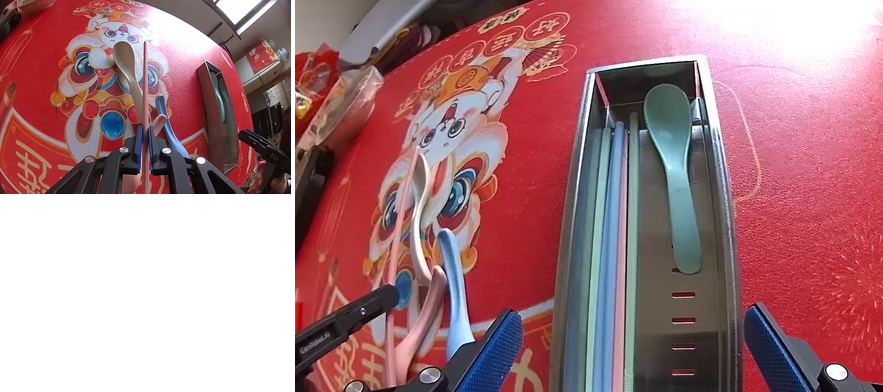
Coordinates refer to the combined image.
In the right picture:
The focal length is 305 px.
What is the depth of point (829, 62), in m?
0.234
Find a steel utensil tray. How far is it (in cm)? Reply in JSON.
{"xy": [729, 250], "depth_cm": 14.8}
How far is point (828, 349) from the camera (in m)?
0.150
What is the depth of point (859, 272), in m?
0.162
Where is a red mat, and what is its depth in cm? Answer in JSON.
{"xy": [856, 152], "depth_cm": 19.3}
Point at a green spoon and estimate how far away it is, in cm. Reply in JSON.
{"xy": [677, 171], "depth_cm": 19.5}
